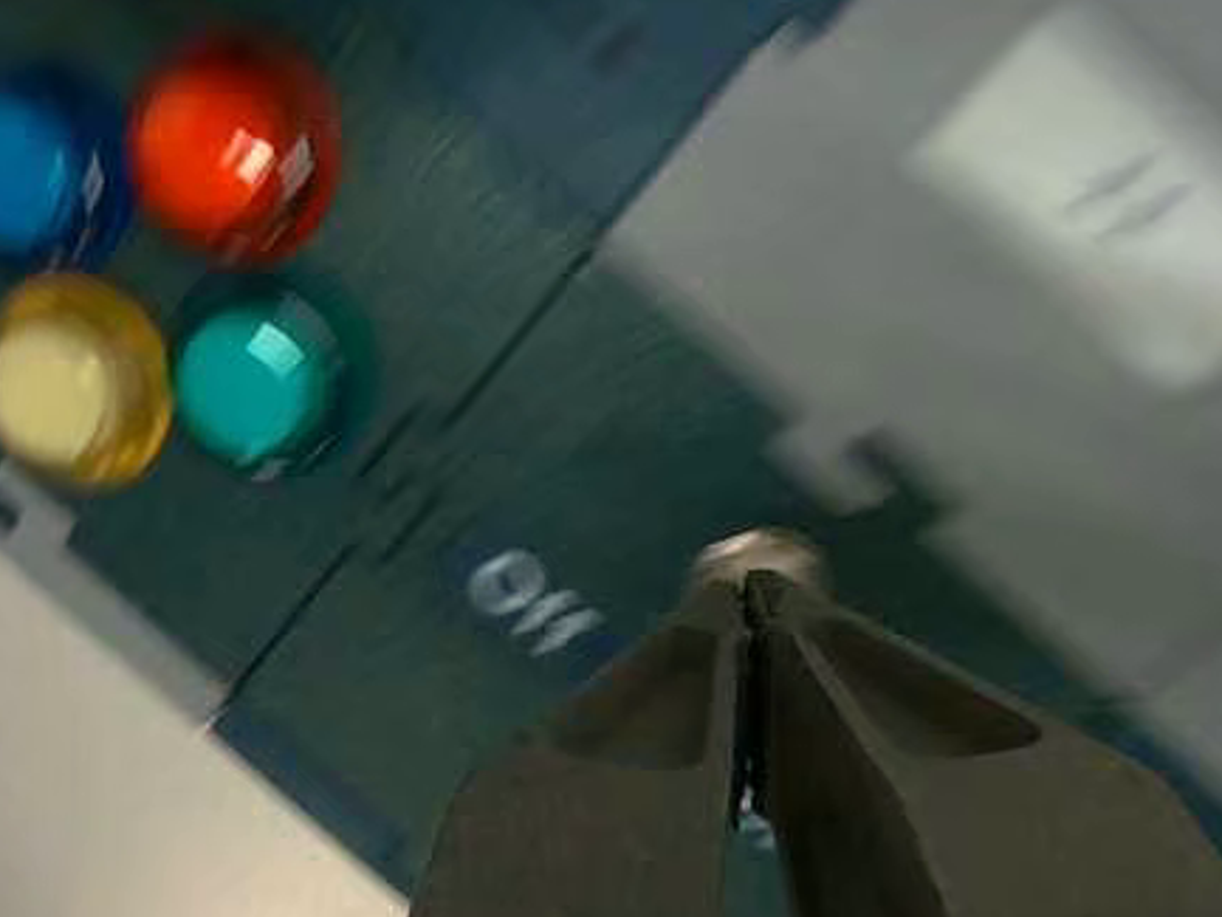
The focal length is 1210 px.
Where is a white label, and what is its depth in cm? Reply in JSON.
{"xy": [1082, 153], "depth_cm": 15.0}
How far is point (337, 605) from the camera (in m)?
0.187
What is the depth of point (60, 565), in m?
0.196
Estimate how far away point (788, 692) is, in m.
0.114
